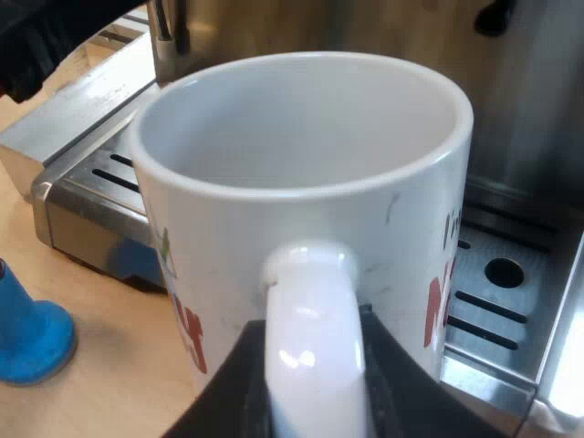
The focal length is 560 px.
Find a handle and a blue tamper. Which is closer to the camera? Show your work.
Handle: at (310, 338), depth ≈ 9.2 cm
Blue tamper: at (27, 333), depth ≈ 30.2 cm
Depths: 9.2 < 30.2
Closer: handle
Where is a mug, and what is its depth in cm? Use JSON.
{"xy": [301, 173], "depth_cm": 17.8}
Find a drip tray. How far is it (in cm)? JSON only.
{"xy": [511, 301], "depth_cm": 27.5}
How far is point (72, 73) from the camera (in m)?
0.436
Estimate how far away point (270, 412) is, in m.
0.087
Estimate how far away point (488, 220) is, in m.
0.311
